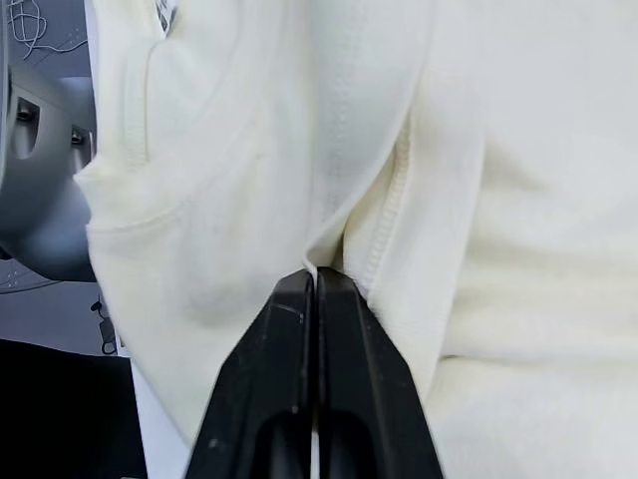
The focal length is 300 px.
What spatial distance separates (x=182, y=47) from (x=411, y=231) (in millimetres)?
114

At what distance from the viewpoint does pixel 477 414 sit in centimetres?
7.9

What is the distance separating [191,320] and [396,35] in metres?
0.099

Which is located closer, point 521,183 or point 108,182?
point 521,183

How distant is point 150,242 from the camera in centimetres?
10.3

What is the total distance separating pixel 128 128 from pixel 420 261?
11.4 centimetres

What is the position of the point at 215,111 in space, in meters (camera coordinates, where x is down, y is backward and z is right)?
(-0.052, -0.108, -0.037)

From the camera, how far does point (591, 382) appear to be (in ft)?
0.258

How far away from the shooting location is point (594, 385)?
7.8 centimetres

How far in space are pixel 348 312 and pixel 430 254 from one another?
29 mm

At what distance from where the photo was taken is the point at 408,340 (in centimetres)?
7.6

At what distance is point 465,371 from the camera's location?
0.082m

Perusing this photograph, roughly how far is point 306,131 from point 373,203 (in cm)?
3.2

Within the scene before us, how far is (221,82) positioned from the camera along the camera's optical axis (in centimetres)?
11.0

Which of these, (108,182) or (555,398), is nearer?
(555,398)

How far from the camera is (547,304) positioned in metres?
0.084

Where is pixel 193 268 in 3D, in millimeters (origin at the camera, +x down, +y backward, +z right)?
(4, -100, -41)

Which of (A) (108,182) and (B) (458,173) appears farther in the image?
(A) (108,182)

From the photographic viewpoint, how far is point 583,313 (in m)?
0.083

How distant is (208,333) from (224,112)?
0.251ft

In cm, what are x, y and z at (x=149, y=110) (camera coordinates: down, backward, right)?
(-5.4, -11.3, -6.3)
